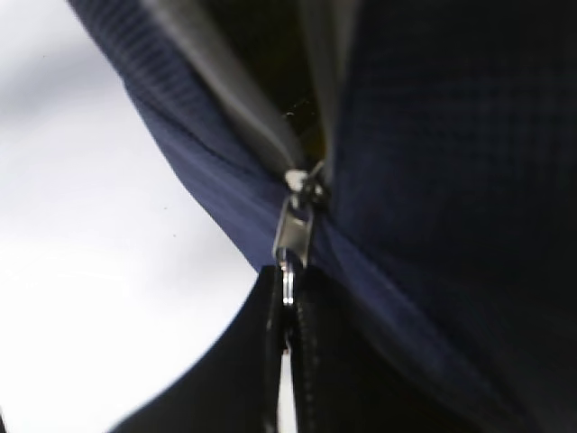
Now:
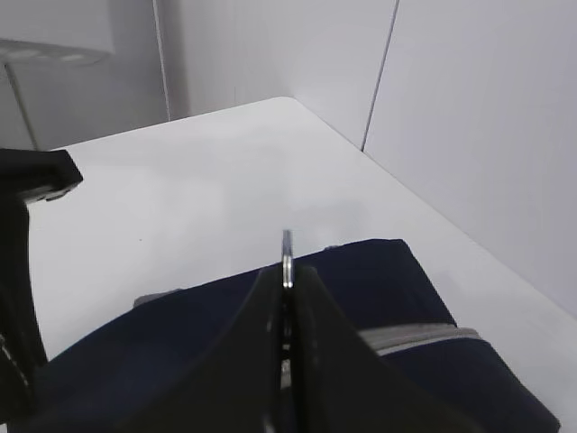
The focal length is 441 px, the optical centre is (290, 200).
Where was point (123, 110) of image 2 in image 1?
out of view
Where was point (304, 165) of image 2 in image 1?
out of view
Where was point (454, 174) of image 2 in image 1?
out of view
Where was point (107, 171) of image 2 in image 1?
out of view
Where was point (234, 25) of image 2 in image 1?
out of view
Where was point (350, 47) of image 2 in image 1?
out of view
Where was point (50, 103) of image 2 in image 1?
out of view
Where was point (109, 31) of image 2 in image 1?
out of view
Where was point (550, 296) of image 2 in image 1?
out of view
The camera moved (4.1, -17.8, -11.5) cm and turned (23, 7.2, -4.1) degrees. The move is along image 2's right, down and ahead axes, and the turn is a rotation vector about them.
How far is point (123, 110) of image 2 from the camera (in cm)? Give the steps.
In image 1: out of view, so can't triangulate
Estimated depth ~ 118.0 cm
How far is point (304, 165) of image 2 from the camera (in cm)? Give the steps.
In image 1: out of view, so can't triangulate
Estimated depth ~ 64.7 cm
